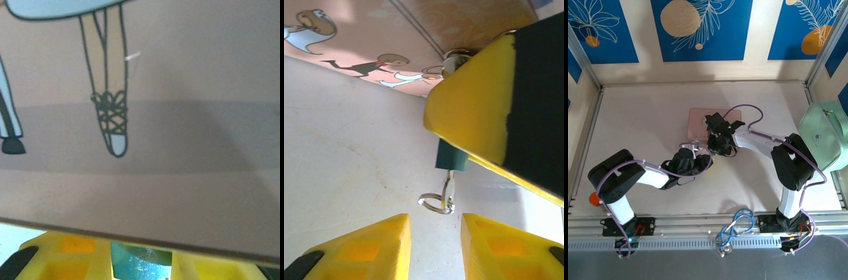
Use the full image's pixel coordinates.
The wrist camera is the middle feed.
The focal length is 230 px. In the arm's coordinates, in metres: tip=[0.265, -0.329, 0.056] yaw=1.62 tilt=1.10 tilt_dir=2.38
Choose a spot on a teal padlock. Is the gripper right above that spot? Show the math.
Teal padlock: at (451, 156)
Where the gripper would land: (370, 218)
Gap right in the picture ≈ -0.012 m, after correcting for the viewing angle (in raw pixels, the point is right of the landing spot)
Gap up in the picture ≈ 0.026 m
Picture right, in the arm's axes = (cos(yaw), sin(yaw)) = (cos(1.62), sin(1.62)) = (-0.049, 0.999)
Picture up, in the arm's axes = (-sin(yaw), cos(yaw)) = (-0.999, -0.049)
Move = gap right * picture right + gap up * picture up = -0.012 * (-0.049, 0.999) + 0.026 * (-0.999, -0.049) = (-0.025, -0.013) m
New position = tip + move = (0.265, -0.329) + (-0.025, -0.013) = (0.240, -0.342) m
Distance to move = sqrt((-0.025)^2 + (-0.013)^2) = 0.028 m
Lined up (within 0.02 m)? 0.028 >= 0.02, so no
